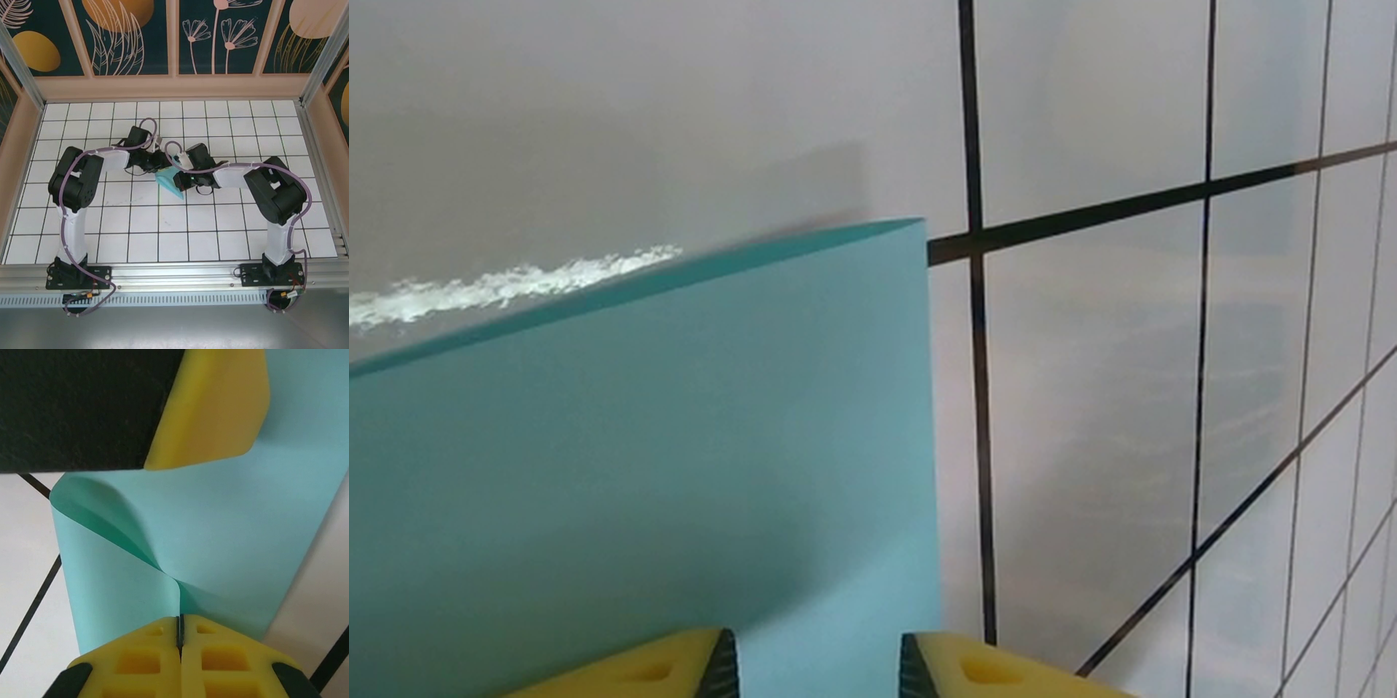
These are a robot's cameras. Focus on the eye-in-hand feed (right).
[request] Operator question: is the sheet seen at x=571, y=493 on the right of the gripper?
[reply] no
